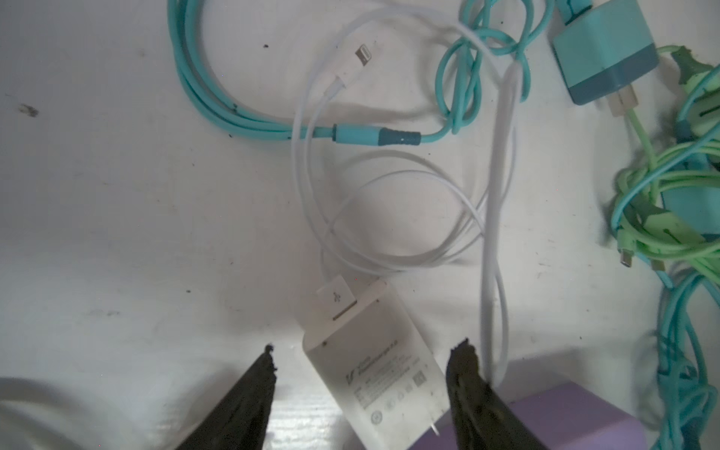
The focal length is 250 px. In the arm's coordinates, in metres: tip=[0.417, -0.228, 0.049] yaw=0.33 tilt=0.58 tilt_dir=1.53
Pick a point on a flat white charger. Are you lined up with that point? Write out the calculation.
Flat white charger: pixel (374, 370)
Going straight down, the gripper lands at: (348, 349)
Gap right in the picture ≈ 0.012 m
Gap up in the picture ≈ -0.009 m
Picture right, in the arm's axes = (cos(yaw), sin(yaw)) = (cos(0.33), sin(0.33)) = (0.946, 0.324)
Picture up, in the arm's axes = (-sin(yaw), cos(yaw)) = (-0.324, 0.946)
Move = gap right × picture right + gap up × picture up = 0.012 × (0.946, 0.324) + (-0.009) × (-0.324, 0.946) = (0.014, -0.005) m
Target = tip + move = (0.417, -0.228) + (0.014, -0.005) = (0.431, -0.233) m
Length of the move = √(0.014² + (-0.005)²) = 0.015 m
Lined up (within 0.02 m)? 0.015 < 0.02, so yes
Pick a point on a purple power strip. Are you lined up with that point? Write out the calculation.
Purple power strip: pixel (584, 413)
Going straight down, the gripper lands at: (348, 349)
Gap right in the picture ≈ 0.131 m
Gap up in the picture ≈ -0.045 m
Picture right, in the arm's axes = (cos(yaw), sin(yaw)) = (cos(0.33), sin(0.33)) = (0.946, 0.324)
Picture up, in the arm's axes = (-sin(yaw), cos(yaw)) = (-0.324, 0.946)
Move = gap right × picture right + gap up × picture up = 0.131 × (0.946, 0.324) + (-0.045) × (-0.324, 0.946) = (0.139, 0.000) m
Target = tip + move = (0.417, -0.228) + (0.139, 0.000) = (0.556, -0.228) m
Length of the move = √(0.139² + 0.000²) = 0.139 m
Lined up (within 0.02 m)? 0.139 ≥ 0.02, so no
